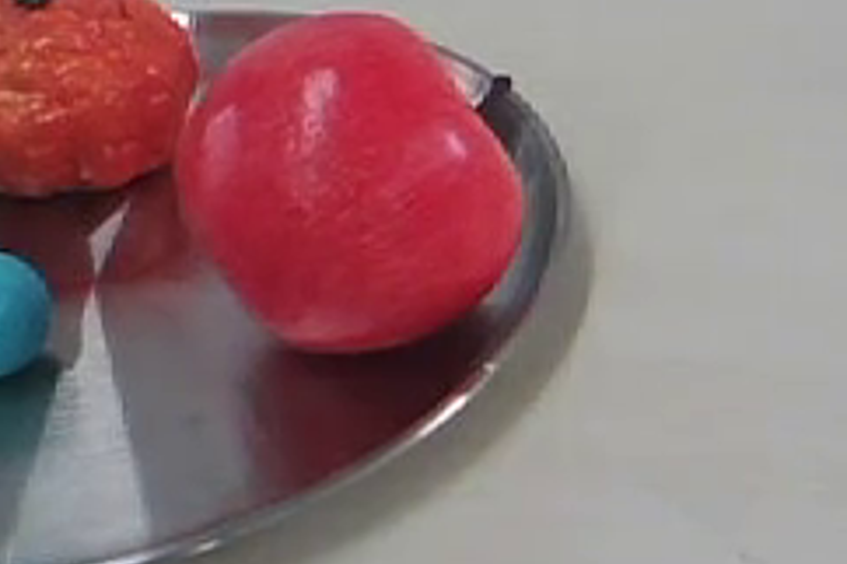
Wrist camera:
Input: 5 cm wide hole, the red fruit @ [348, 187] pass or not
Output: nope
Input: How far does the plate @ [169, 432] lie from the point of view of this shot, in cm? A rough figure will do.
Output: approx. 41 cm
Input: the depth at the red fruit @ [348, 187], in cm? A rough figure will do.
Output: approx. 39 cm
